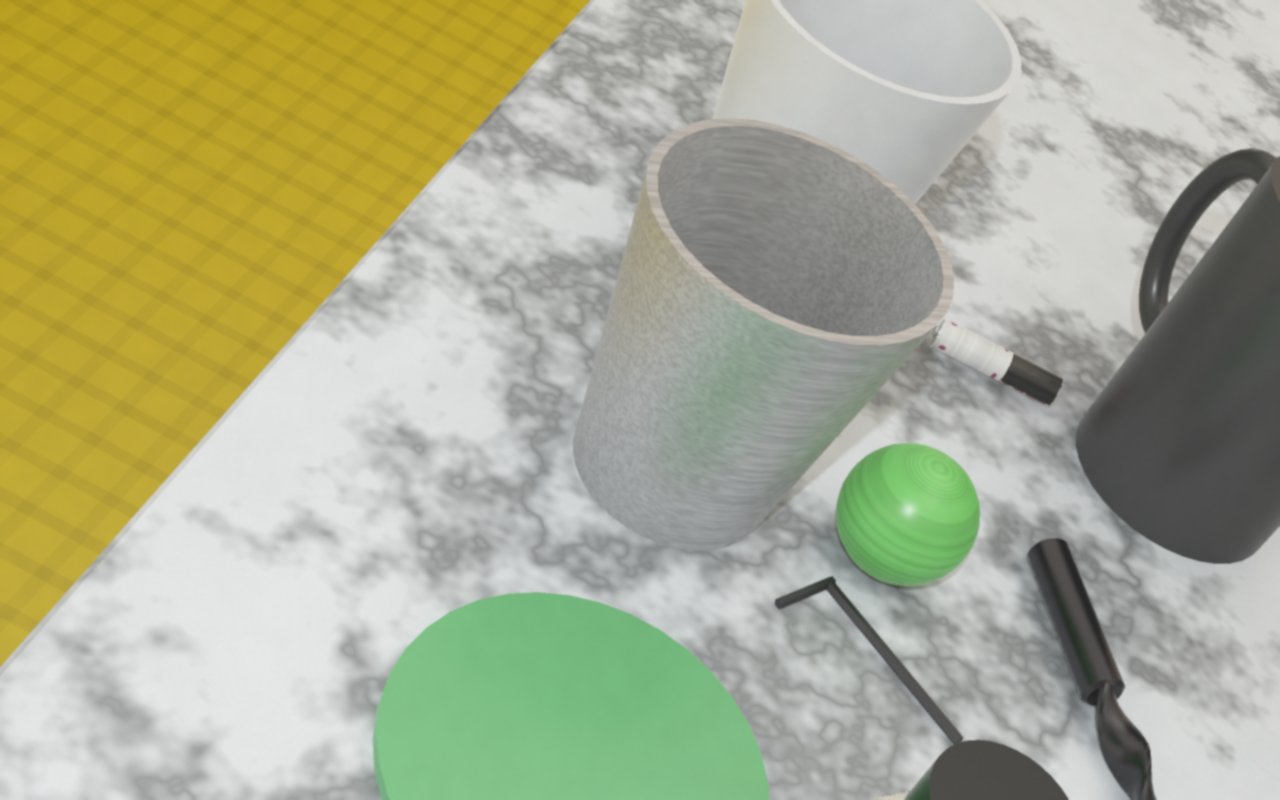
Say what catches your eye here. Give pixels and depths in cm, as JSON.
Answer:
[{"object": "cup", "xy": [732, 369], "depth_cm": 42.5}, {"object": "hex key", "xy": [877, 645], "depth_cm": 47.9}]

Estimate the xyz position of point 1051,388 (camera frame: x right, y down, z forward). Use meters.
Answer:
(0.135, -0.004, 0.580)

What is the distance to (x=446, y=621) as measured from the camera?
430 millimetres

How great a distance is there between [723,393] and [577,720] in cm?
8.6

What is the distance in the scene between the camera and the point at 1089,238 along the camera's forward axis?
672 millimetres

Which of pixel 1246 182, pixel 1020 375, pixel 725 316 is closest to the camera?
pixel 725 316

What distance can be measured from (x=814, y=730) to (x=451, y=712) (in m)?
0.098

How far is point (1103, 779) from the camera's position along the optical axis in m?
0.477

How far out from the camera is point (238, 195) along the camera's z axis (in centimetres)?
180.3

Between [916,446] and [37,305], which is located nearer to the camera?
[916,446]

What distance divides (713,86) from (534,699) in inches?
11.85

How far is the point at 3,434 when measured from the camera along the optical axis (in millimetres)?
1488

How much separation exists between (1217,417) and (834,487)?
0.116 meters

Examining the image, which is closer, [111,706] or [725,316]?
[111,706]

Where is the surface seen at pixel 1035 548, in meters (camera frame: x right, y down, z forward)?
(0.116, 0.044, 0.521)

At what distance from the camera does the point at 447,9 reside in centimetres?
217.8

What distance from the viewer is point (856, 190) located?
47.3 cm

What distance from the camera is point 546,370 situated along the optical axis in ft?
1.681
